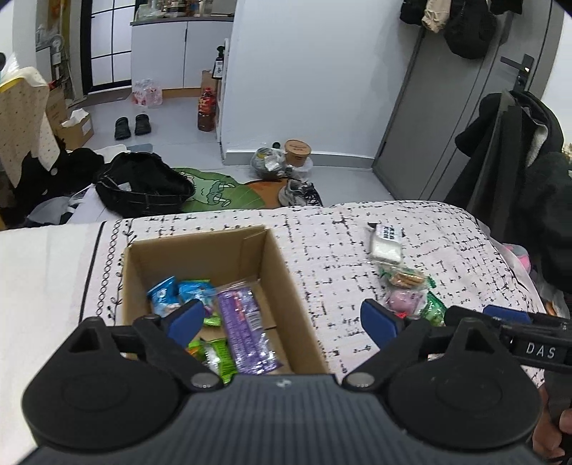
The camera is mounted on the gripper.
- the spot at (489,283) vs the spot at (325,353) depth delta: 10 centimetres
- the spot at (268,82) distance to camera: 113 centimetres
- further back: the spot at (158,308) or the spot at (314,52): the spot at (314,52)
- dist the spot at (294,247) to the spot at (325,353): 17 centimetres
